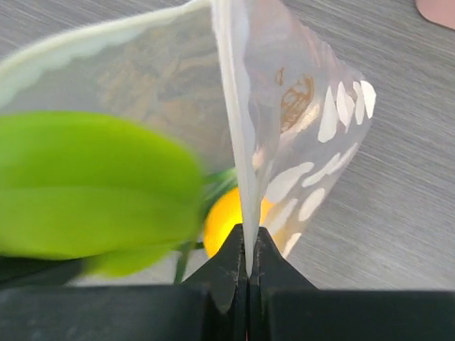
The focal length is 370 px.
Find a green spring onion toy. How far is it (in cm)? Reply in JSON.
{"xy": [57, 185], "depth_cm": 9.8}
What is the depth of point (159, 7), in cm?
37.9
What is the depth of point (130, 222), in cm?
12.0
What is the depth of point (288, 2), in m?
0.362
